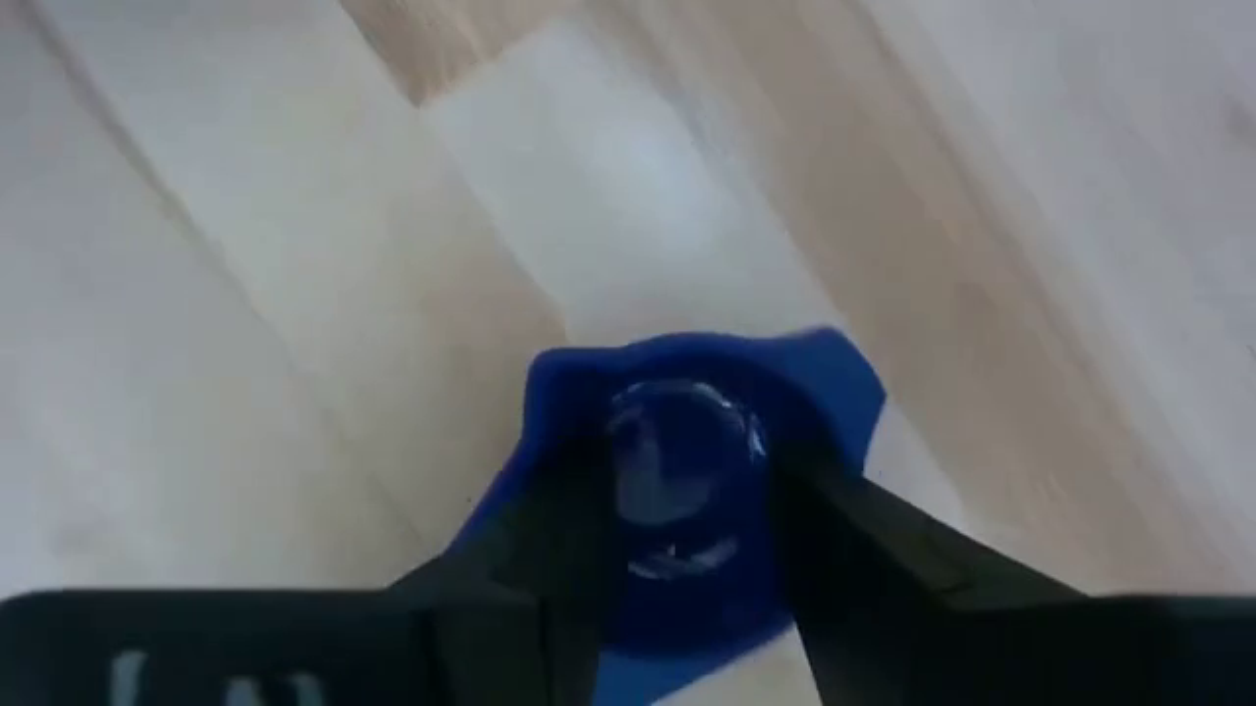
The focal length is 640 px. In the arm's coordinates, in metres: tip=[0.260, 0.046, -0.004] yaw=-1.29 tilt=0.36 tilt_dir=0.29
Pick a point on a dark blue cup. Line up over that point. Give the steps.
Dark blue cup: pixel (685, 489)
Spot straight below the gripper: (697, 464)
Gap right in the picture ≈ -0.003 m
Gap up in the picture ≈ -0.002 m
Picture right, in the arm's axes = (cos(yaw), sin(yaw)) = (cos(-1.29), sin(-1.29)) = (0.277, -0.961)
Picture up, in the arm's axes = (-sin(yaw), cos(yaw)) = (0.961, 0.277)
Move = gap right × picture right + gap up × picture up = -0.003 × (0.277, -0.961) + (-0.002) × (0.961, 0.277) = (-0.003, 0.002) m
Goal = tip + move = (0.260, 0.046) + (-0.003, 0.002) = (0.257, 0.048) m
Length of the move = √((-0.003)² + 0.002²) = 0.004 m
Already lined up (within 0.02 m)? 0.004 < 0.02, so yes
